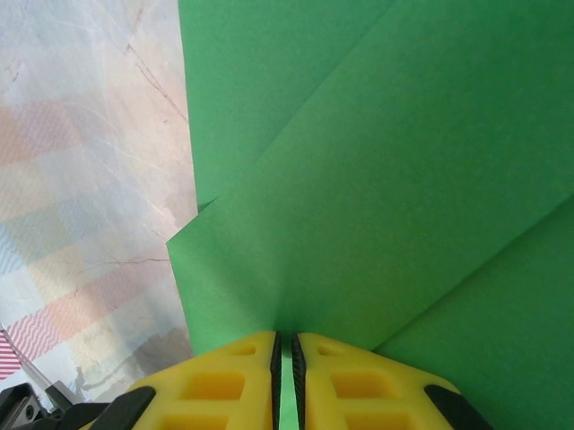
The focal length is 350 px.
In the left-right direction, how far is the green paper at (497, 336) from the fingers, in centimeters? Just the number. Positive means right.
3.5

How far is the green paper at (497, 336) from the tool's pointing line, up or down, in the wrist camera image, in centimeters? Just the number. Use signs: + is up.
2.9

